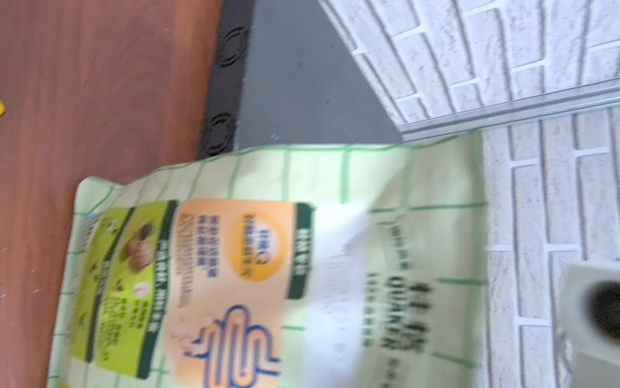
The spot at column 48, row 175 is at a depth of 19.8 centimetres.
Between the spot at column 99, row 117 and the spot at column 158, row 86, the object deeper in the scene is the spot at column 158, row 86.
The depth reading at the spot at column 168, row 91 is 28.8 centimetres.
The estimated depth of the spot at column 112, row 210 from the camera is 19.5 centimetres.
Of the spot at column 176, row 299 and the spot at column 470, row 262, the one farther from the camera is the spot at column 176, row 299.
